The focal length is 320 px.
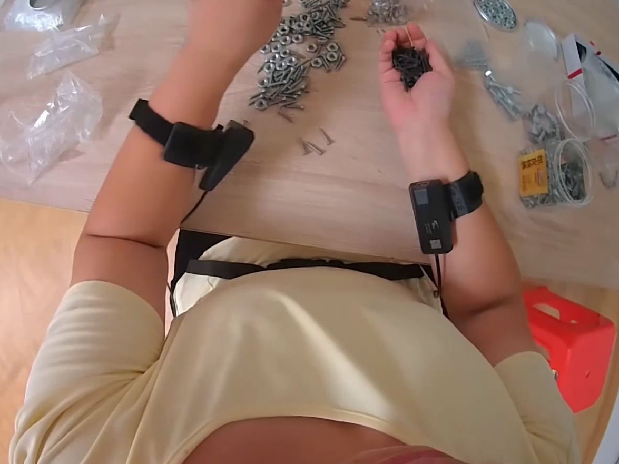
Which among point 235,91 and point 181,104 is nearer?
point 181,104

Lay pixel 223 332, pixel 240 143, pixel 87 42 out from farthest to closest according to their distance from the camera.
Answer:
1. pixel 87 42
2. pixel 240 143
3. pixel 223 332

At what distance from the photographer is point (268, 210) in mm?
369

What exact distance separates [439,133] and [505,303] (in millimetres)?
187

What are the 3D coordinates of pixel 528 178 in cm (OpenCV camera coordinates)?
(29.2, -6.9, 35.2)

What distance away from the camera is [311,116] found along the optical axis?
36.6 centimetres

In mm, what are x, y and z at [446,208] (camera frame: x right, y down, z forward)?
(129, -22, 283)

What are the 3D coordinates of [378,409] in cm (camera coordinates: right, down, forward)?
(4.8, 11.4, 18.3)

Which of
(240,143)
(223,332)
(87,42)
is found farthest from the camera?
(87,42)

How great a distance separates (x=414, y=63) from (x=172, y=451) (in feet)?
1.275

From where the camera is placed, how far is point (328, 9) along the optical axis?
36.5 centimetres

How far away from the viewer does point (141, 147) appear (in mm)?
237

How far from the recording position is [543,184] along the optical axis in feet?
1.063

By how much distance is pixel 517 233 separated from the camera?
38.9 cm

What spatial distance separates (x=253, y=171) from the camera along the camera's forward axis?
0.363 metres

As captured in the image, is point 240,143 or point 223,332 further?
point 240,143

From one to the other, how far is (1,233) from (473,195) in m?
1.830

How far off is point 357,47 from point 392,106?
0.129 m

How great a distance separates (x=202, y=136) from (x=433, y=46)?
26.0 cm

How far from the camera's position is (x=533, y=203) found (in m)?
0.358

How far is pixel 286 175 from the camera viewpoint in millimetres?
366

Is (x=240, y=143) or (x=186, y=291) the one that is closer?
(x=240, y=143)

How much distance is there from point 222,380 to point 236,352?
0.074 ft
